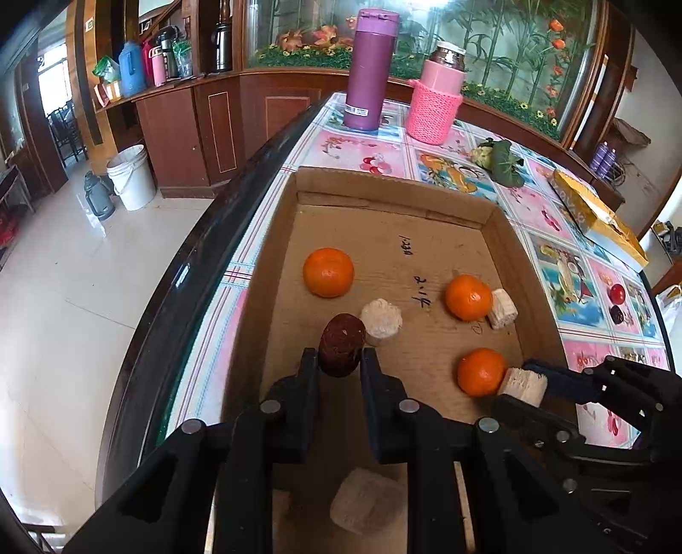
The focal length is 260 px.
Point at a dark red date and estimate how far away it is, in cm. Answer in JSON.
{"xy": [342, 343], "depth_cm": 11.7}
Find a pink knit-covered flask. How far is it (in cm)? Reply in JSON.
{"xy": [437, 100], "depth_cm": 30.6}
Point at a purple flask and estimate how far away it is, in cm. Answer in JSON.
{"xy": [369, 68], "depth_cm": 29.0}
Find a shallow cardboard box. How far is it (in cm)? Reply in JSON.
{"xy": [503, 226], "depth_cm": 21.3}
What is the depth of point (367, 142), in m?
0.35
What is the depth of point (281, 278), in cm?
18.5
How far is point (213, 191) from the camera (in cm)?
133.5
